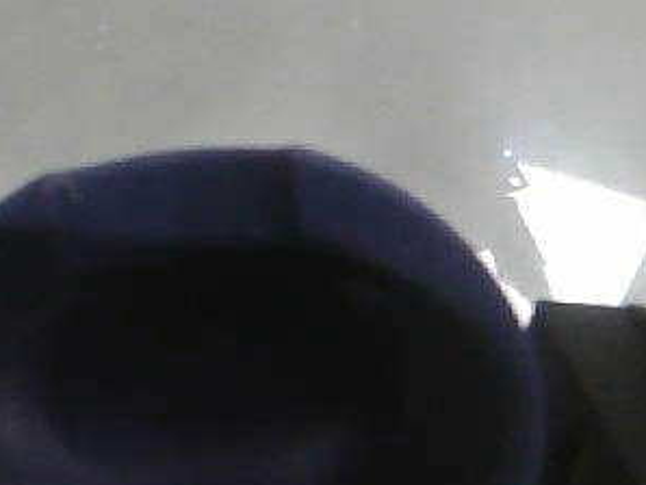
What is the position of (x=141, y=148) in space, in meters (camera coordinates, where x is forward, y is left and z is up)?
(0.147, 0.025, 0.013)

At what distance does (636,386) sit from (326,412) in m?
0.030

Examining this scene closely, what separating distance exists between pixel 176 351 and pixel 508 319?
3.2cm

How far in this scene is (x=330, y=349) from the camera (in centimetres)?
10.7

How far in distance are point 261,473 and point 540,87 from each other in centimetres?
7.0

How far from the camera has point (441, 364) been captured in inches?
4.10

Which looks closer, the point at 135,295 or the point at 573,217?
the point at 135,295

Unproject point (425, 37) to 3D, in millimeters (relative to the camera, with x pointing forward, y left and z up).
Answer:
(146, -14, 28)

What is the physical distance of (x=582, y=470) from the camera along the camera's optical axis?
3.78 inches

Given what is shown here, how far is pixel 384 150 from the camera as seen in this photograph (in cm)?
15.1

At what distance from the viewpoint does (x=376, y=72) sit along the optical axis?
0.147m

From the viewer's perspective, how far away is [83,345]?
0.103 meters

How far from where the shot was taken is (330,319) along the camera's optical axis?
0.106 m

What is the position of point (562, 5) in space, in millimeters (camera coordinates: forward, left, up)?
(146, -32, 32)

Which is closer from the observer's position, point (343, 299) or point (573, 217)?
point (343, 299)

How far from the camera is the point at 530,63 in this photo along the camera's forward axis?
0.148 metres

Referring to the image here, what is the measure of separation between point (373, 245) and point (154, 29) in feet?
0.199

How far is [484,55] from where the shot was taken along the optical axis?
147 mm

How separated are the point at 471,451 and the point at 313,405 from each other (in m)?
0.016

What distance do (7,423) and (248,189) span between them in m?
0.034

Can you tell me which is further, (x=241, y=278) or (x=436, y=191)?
(x=436, y=191)
